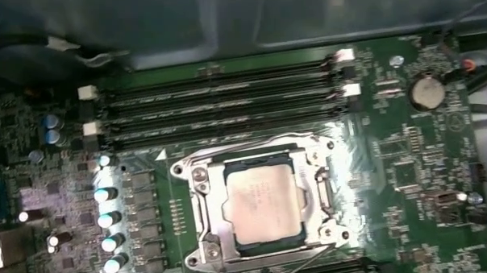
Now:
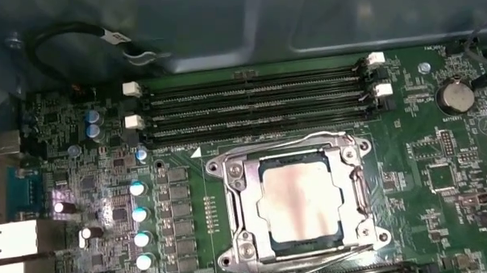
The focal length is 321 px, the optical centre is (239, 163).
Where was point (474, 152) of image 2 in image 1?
[440, 149]
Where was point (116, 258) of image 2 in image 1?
[86, 260]
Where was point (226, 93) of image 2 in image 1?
[190, 93]
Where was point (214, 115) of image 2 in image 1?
[177, 116]
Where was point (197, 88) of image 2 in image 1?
[159, 87]
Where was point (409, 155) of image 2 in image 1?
[376, 154]
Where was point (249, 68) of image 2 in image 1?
[214, 64]
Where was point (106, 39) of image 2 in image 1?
[52, 47]
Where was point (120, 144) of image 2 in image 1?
[83, 148]
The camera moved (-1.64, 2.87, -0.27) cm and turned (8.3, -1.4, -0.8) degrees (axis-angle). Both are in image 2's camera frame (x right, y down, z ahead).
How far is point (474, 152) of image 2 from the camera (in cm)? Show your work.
Same point in image 1: (440, 149)
Lens distortion: small
Without the rotation = (440, 149) rotated by (-8.3, 1.4, 0.8) degrees = (452, 199)
Disparity in y = 199 - 152 = 47 px
Pixels from centre = 199 - 163 = 36 px
Depth = (focal length × move down - pixels from centre × move ahead) / disparity = (321 × 2.87 - 36 × (-0.27)) / 47 = (921.27 - (-9.72)) / 47 = 930.99 / 47 = 19.8 cm
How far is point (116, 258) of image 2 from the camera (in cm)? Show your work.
Same point in image 1: (86, 260)
Lens distortion: small
Without the rotation = (86, 260) rotated by (-8.3, 1.4, 0.8) degrees = (86, 310)
Disparity in y = 310 - 258 = 52 px
Pixels from centre = 310 - 163 = 147 px
Depth = (focal length × move down - pixels from centre × move ahead) / disparity = (321 × 2.87 - 147 × (-0.27)) / 52 = (921.27 - (-39.69)) / 52 = 960.96 / 52 = 18.5 cm
